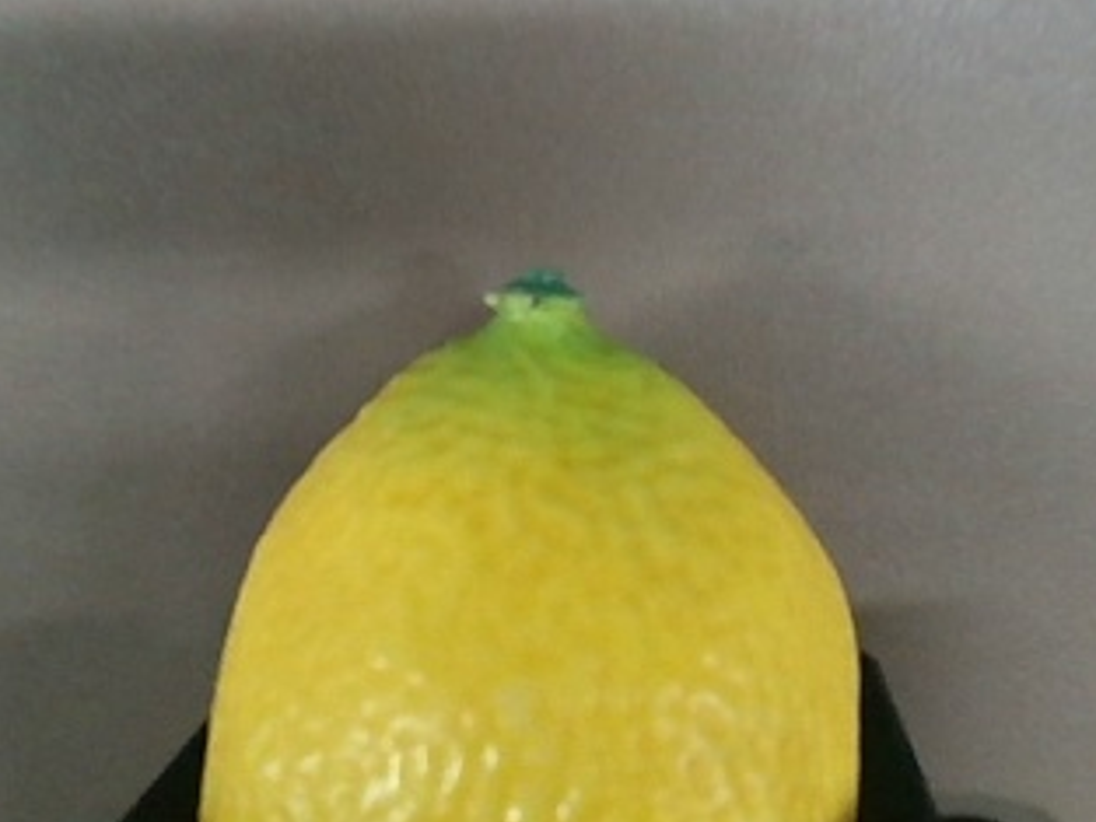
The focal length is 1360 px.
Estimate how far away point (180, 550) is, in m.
0.164
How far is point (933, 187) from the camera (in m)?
0.157
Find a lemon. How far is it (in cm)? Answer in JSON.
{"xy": [526, 806], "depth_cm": 10.4}
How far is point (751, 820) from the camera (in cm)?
10.9
